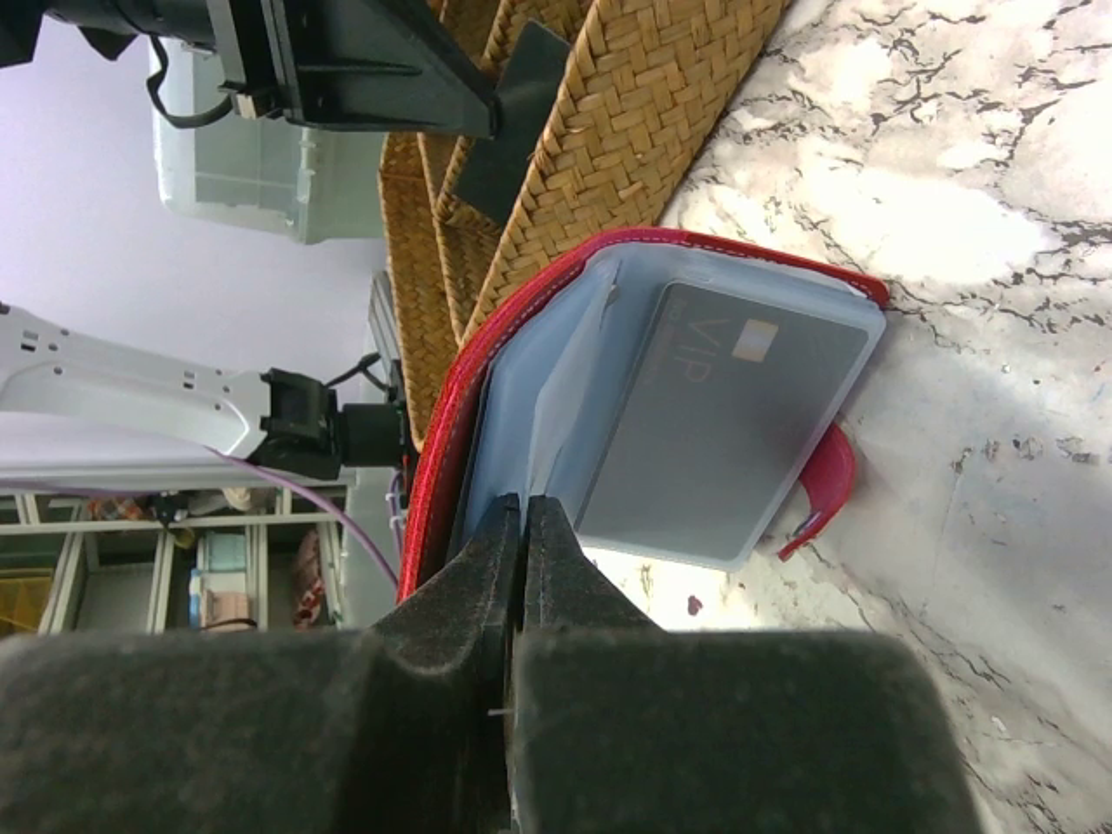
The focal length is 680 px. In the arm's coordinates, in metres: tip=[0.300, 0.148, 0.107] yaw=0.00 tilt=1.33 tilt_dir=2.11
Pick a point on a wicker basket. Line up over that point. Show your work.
Wicker basket: pixel (654, 70)
Going straight down, the gripper lands at: (534, 511)
Offset right in the picture ≈ -0.028 m (measured in the arm's xy plane; from this camera angle, the point appears right of the landing spot)
Offset up in the picture ≈ 0.137 m
Picture right, in the arm's axes = (cos(yaw), sin(yaw)) = (cos(0.00), sin(0.00)) = (1.000, 0.000)
Picture up, in the arm's axes = (-sin(yaw), cos(yaw)) = (0.000, 1.000)
Move = offset right × picture right + offset up × picture up = -0.028 × (1.000, 0.000) + 0.137 × (0.000, 1.000) = (-0.028, 0.137) m
New position = tip + move = (0.300, 0.148) + (-0.028, 0.137) = (0.272, 0.285) m
Length of the move = √((-0.028)² + 0.137²) = 0.140 m
Lined up already (within 0.02 m)? 0.140 ≥ 0.02, so no
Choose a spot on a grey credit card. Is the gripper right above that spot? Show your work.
Grey credit card: pixel (739, 386)
Going straight down, the gripper lands at: (534, 511)
Offset right in the picture ≈ 0.004 m
Offset up in the picture ≈ 0.030 m
Picture right, in the arm's axes = (cos(yaw), sin(yaw)) = (cos(0.00), sin(0.00)) = (1.000, 0.000)
Picture up, in the arm's axes = (-sin(yaw), cos(yaw)) = (0.000, 1.000)
Move = offset right × picture right + offset up × picture up = 0.004 × (1.000, 0.000) + 0.030 × (0.000, 1.000) = (0.004, 0.030) m
New position = tip + move = (0.300, 0.148) + (0.004, 0.030) = (0.304, 0.178) m
Length of the move = √(0.004² + 0.030²) = 0.030 m
Lined up (within 0.02 m)? 0.030 ≥ 0.02, so no
